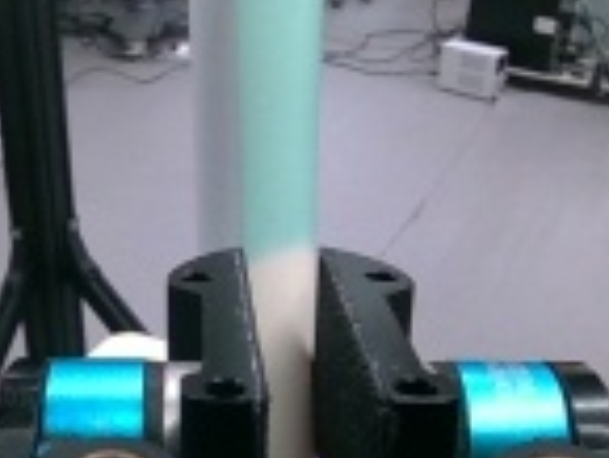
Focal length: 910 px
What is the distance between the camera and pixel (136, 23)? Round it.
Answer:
The camera is 351 cm from pixel (136, 23).
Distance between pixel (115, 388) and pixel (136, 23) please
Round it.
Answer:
It comes to 358 cm.
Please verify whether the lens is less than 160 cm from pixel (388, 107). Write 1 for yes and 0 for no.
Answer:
0
